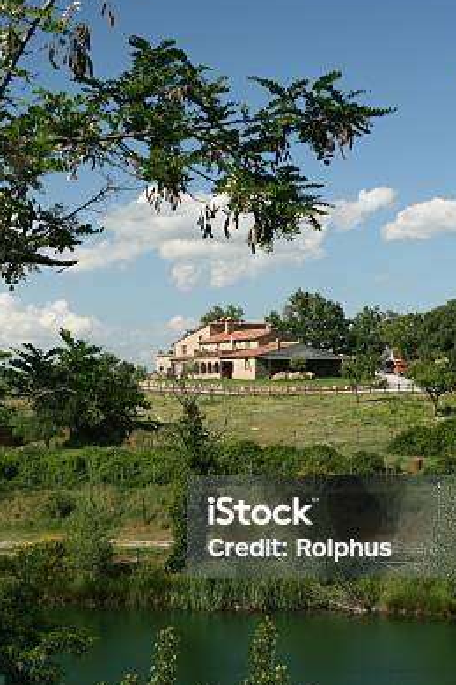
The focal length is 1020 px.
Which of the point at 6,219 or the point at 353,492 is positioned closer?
the point at 6,219

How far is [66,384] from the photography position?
193 inches

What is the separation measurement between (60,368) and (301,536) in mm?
28130

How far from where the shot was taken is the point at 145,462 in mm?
39422

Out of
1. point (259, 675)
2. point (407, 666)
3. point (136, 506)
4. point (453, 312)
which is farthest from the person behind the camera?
point (453, 312)

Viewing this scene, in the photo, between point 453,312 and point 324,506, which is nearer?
point 324,506

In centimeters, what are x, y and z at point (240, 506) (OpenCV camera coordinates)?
(41, 537, 3358)

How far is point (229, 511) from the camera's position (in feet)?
111

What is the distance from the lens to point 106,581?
3015 cm

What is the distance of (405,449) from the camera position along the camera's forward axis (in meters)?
39.0

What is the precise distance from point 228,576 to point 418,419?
62.2ft

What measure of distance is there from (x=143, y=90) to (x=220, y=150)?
1.26 feet

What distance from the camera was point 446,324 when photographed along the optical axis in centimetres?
7678

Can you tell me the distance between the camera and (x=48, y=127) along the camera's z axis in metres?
3.93

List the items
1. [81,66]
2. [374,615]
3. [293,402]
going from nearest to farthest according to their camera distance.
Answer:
[81,66] → [374,615] → [293,402]

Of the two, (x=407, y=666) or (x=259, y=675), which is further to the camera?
(x=407, y=666)

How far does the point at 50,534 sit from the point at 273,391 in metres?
29.7

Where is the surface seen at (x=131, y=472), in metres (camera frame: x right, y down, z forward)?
(-3.68, 4.96, 39.16)

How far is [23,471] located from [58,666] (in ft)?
101

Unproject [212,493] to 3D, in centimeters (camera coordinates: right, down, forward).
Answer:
(-52, 498, 3368)

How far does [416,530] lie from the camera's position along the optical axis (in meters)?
29.7

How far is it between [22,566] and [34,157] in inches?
520

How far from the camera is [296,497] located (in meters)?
33.0
